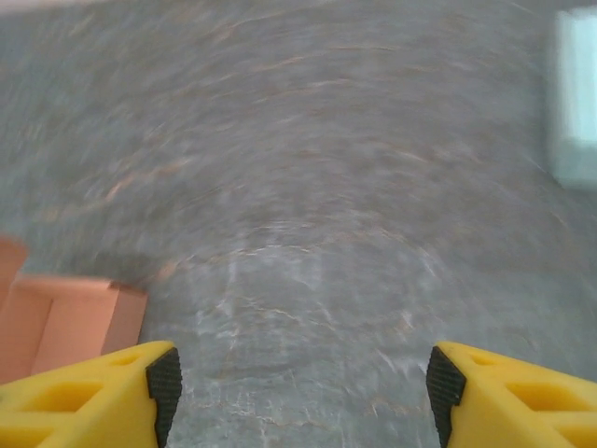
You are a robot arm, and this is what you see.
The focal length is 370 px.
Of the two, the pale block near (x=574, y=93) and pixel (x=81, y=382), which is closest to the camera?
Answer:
Pixel (x=81, y=382).
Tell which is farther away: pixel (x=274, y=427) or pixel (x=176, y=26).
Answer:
Pixel (x=176, y=26).
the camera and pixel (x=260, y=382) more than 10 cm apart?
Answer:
Yes.
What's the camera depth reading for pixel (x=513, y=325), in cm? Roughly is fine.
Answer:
Around 22 cm.
